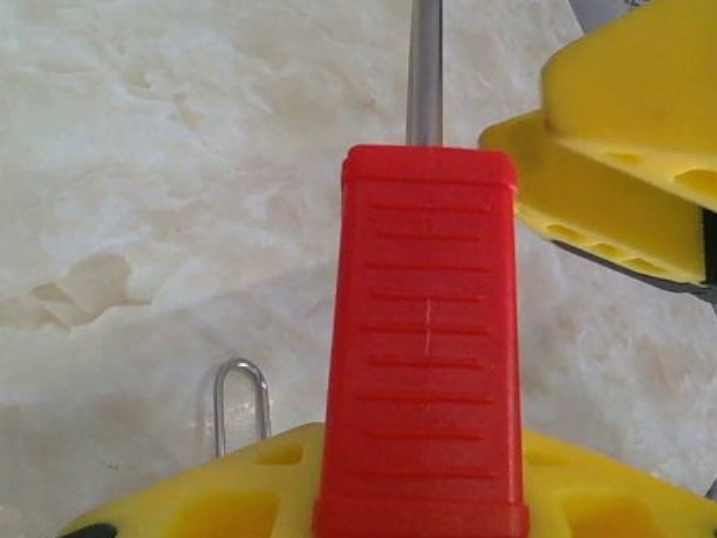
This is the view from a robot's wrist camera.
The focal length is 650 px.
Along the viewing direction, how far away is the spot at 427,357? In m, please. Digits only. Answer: 0.069
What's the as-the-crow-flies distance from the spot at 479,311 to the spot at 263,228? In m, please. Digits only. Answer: 0.274
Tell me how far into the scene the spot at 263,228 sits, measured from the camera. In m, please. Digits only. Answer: 0.336
